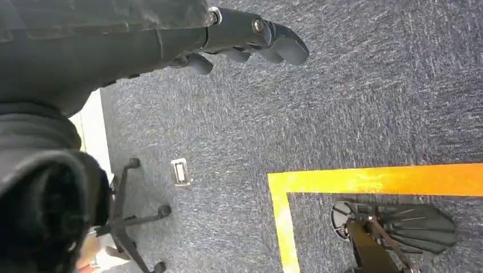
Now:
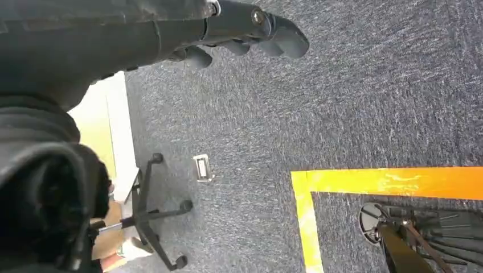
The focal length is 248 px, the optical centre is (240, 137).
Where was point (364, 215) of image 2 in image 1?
[335, 212]
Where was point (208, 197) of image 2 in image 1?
[187, 201]
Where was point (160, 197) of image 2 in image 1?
[137, 203]
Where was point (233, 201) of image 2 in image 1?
[212, 204]
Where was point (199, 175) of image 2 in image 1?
[177, 179]
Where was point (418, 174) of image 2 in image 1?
[382, 173]
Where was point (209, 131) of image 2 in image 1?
[187, 135]
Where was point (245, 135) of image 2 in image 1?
[223, 139]
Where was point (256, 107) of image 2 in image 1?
[233, 111]
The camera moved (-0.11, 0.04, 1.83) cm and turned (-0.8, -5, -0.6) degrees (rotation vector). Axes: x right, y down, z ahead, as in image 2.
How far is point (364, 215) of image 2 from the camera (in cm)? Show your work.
In image 1: (335, 212)
Lens distortion: small
Without the rotation = (335, 212) rotated by (0.8, 5, 0.6) degrees = (359, 212)
Disparity in x = 359 − 364 = -5 px, too small to triangulate
Depth by eye ≈ 53.4 cm
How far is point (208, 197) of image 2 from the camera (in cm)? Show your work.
In image 1: (187, 201)
Lens distortion: small
Without the rotation = (187, 201) rotated by (0.8, 5, 0.6) degrees = (209, 196)
Disparity in x = 209 − 208 = 1 px, too small to triangulate
Depth by eye ≈ 95.3 cm
